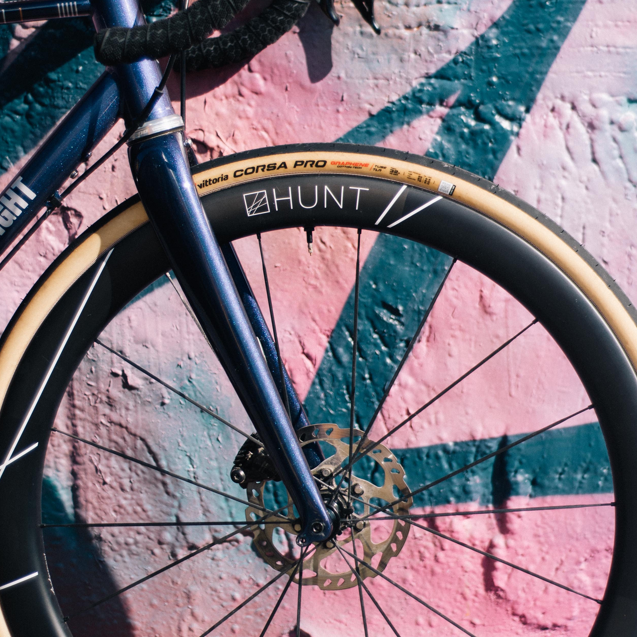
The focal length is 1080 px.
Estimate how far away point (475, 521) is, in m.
1.190
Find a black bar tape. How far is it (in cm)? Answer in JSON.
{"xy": [202, 10], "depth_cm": 91.5}
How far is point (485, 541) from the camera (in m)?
1.189
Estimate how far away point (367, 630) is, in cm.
115.4
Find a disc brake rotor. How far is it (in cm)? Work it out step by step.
Position in the image: (352, 511)
Edges: (268, 564), (399, 463)
Apparent size = sqrt((399 - 268)**2 + (564 - 463)**2) = 165 px
Real size ~ 16.2 cm
Depth = focal length * real size / apparent size = 1080 * 16.2 / 165 = 106.0 cm
